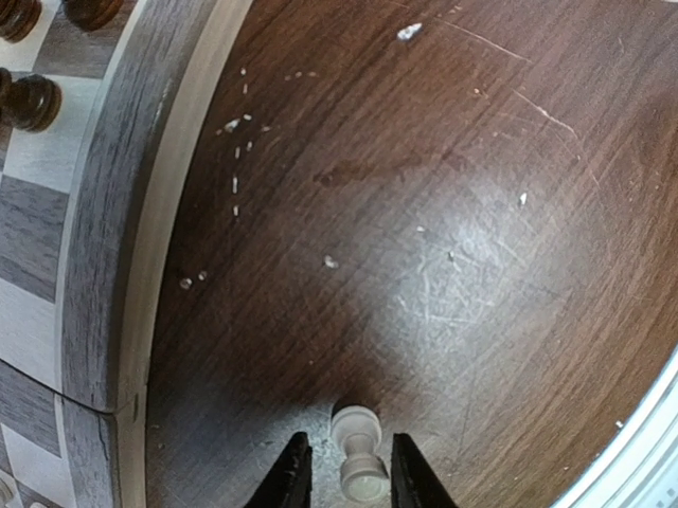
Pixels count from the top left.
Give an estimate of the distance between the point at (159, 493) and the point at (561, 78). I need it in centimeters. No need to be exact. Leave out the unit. 22
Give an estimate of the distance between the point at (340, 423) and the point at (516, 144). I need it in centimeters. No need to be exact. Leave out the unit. 10
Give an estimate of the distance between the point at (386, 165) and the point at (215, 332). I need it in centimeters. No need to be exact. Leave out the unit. 7
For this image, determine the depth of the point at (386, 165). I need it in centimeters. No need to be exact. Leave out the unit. 10
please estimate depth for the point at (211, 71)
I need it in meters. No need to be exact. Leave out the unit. 0.09
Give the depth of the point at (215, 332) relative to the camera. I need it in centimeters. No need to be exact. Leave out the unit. 10
